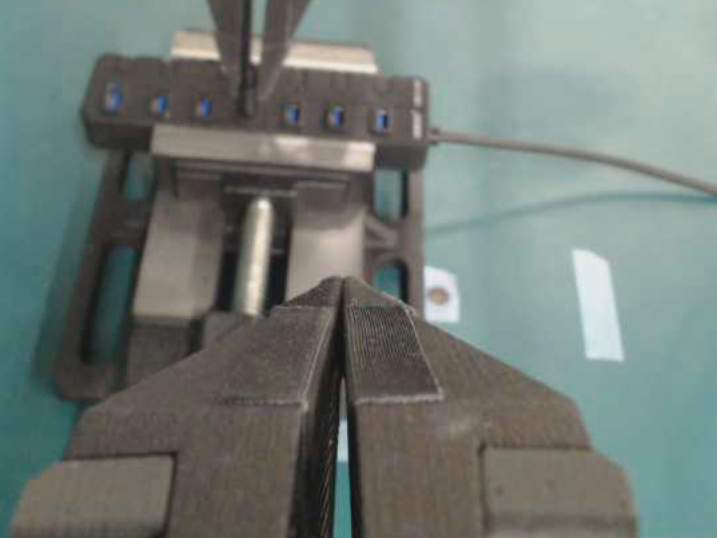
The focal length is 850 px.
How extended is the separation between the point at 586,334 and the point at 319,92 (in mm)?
169

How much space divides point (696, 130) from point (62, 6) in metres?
0.37

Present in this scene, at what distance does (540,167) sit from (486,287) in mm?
85

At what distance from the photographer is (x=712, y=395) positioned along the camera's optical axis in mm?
389

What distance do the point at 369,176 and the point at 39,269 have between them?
15.8cm

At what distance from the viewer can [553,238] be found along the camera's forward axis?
1.406ft

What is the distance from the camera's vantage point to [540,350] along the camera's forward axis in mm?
394

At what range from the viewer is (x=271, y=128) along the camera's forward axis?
0.38m

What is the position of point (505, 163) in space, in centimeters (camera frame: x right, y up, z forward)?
(7.9, 5.6, 45.3)

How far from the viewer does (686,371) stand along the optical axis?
15.52 inches

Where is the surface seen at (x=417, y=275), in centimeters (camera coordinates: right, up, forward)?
(2.8, -0.3, 39.8)

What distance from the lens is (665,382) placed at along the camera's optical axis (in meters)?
0.39

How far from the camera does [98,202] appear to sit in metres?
0.40

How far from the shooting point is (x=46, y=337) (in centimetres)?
37.6

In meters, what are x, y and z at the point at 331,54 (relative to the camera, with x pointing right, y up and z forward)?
(-0.013, 0.106, 0.419)

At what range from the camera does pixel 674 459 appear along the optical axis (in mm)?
370

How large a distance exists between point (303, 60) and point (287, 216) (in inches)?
3.25

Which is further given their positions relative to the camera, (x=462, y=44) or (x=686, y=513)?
(x=462, y=44)

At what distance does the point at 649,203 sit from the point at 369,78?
16.5 cm

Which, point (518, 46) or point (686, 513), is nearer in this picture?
point (686, 513)
